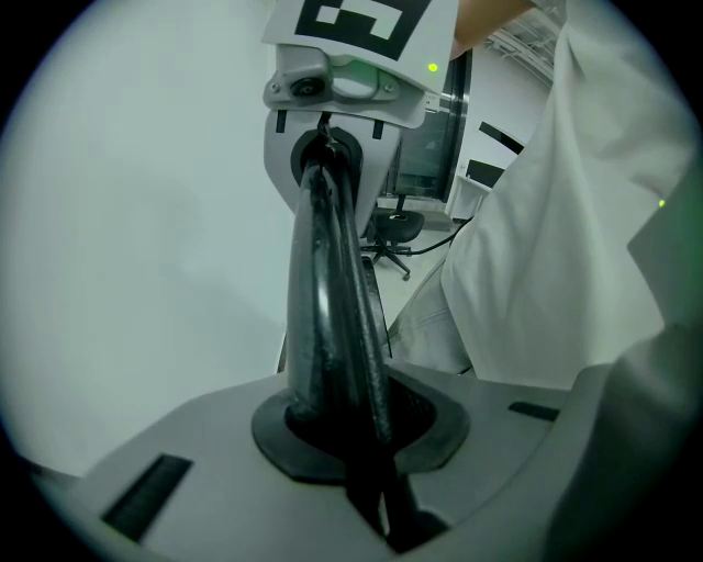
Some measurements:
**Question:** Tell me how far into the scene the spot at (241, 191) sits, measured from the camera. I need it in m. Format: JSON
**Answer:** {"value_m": 0.543}

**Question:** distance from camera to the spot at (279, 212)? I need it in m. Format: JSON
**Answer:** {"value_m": 0.926}

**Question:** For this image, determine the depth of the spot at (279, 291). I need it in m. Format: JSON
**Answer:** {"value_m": 0.955}

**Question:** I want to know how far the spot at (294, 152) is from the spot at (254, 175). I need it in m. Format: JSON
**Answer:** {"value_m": 0.775}

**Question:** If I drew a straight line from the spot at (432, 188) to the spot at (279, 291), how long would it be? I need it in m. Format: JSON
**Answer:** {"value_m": 2.495}

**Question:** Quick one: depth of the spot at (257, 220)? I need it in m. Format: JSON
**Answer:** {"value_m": 0.691}

